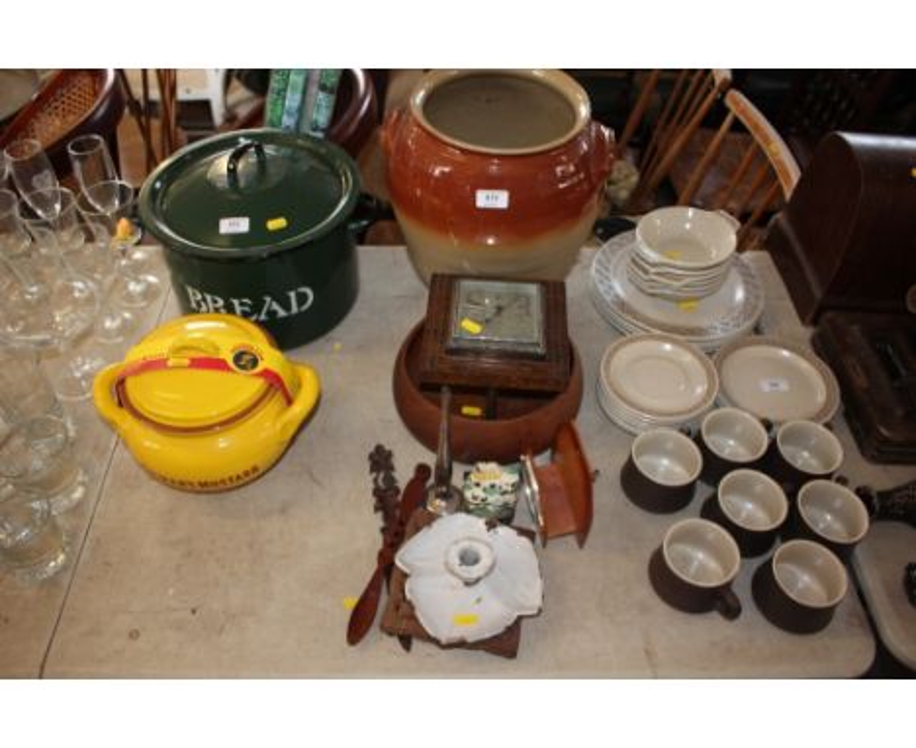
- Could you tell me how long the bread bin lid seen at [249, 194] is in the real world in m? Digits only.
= 0.28
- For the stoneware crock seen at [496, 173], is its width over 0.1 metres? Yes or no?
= Yes.
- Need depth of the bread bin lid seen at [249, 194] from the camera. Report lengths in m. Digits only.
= 1.35
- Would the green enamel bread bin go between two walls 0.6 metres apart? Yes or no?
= Yes.
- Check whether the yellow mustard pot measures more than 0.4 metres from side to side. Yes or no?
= No.
